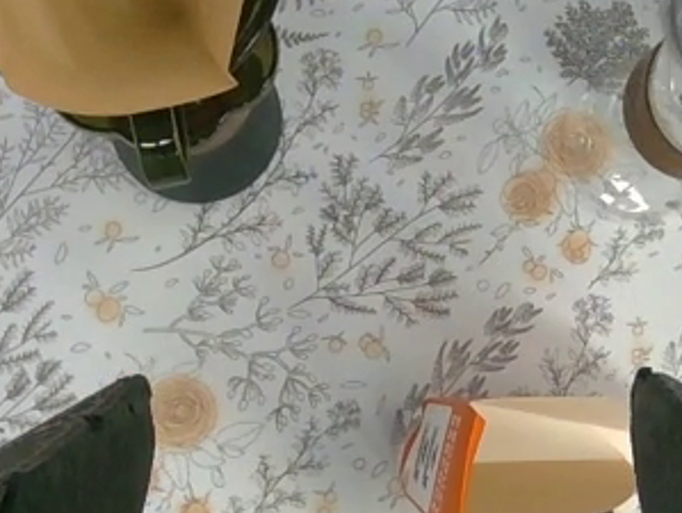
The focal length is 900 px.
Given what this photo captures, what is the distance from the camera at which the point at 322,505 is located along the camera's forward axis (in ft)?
1.543

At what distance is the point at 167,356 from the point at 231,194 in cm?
9.2

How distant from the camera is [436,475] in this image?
0.362 m

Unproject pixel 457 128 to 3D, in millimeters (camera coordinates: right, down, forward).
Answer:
(65, -71, 497)

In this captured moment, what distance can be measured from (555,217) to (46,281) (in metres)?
0.276

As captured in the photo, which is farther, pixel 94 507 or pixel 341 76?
pixel 341 76

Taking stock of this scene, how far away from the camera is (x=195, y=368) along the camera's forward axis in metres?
0.477

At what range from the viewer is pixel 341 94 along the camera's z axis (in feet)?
1.633

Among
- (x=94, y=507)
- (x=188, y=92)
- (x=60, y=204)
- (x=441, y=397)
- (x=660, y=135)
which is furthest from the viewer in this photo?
(x=60, y=204)

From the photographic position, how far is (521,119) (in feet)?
1.638

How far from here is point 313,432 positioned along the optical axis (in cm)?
47.5

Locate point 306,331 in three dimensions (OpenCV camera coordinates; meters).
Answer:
(-0.018, 0.040, 0.481)

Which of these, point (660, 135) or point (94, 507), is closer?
point (94, 507)

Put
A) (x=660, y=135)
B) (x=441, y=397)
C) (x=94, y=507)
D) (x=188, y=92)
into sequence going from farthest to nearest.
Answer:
(x=441, y=397)
(x=660, y=135)
(x=188, y=92)
(x=94, y=507)

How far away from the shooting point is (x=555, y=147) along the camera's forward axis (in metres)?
0.498

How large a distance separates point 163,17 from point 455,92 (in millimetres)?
218

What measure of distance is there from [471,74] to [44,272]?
255 mm

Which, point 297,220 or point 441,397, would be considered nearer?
point 441,397

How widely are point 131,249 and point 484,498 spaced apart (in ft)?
0.774

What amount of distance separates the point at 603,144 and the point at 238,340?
231mm

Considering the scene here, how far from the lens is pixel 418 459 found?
16.71 inches

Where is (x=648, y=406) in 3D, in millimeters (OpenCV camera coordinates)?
(49, 24, 137)

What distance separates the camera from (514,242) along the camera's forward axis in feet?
1.609
